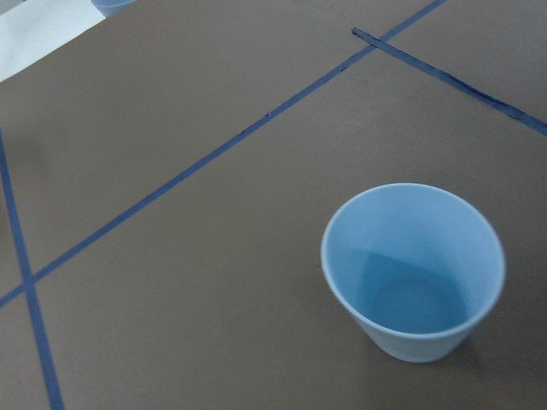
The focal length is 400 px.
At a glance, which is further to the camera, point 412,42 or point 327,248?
point 412,42

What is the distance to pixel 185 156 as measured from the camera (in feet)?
1.28

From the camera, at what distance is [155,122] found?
43.4cm

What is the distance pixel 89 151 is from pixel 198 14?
0.25 meters

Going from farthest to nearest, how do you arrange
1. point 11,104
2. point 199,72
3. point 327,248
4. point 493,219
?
point 11,104 → point 199,72 → point 493,219 → point 327,248

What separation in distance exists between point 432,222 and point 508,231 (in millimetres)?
72

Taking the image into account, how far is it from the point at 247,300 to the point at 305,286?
0.04m

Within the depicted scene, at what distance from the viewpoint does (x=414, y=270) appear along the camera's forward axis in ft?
0.83

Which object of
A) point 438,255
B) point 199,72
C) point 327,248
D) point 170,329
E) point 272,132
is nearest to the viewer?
point 327,248

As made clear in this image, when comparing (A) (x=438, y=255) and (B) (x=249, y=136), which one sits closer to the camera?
(A) (x=438, y=255)

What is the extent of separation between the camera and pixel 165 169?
387 millimetres

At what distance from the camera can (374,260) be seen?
24.5 centimetres

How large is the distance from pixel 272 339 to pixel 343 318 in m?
0.05

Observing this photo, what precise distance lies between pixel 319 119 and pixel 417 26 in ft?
0.48

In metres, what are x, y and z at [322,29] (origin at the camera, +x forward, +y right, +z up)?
(0.441, 0.054, 0.198)

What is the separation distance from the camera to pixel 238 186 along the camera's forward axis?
34.8 cm

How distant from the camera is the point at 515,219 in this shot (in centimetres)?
26.2

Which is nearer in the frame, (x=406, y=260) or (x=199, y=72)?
(x=406, y=260)

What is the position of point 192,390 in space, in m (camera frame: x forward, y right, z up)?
(0.262, -0.054, -0.121)

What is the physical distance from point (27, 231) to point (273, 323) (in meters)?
0.28

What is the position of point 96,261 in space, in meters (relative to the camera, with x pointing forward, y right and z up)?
(0.347, -0.155, -0.048)

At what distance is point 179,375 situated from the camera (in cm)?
27.0

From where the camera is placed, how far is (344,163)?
328mm
